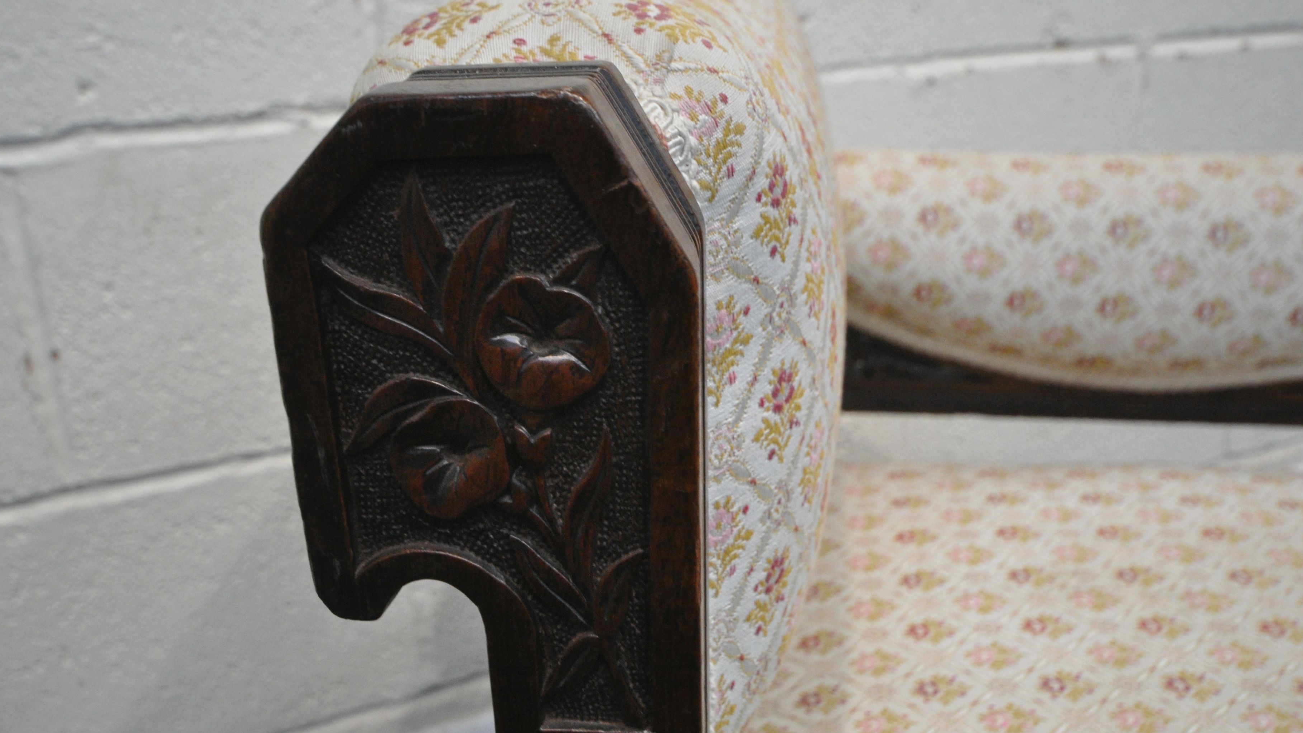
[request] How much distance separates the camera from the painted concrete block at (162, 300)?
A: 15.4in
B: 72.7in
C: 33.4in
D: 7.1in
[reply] C: 33.4in
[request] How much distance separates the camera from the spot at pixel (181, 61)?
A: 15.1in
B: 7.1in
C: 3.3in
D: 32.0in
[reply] D: 32.0in
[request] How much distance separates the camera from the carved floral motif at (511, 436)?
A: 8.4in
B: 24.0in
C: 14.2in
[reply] C: 14.2in
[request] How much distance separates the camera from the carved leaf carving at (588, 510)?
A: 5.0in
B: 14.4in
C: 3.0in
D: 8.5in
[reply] B: 14.4in
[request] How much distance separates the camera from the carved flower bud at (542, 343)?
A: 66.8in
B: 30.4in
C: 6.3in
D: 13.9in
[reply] D: 13.9in
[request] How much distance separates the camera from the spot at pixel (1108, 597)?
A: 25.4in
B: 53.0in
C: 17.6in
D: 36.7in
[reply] A: 25.4in
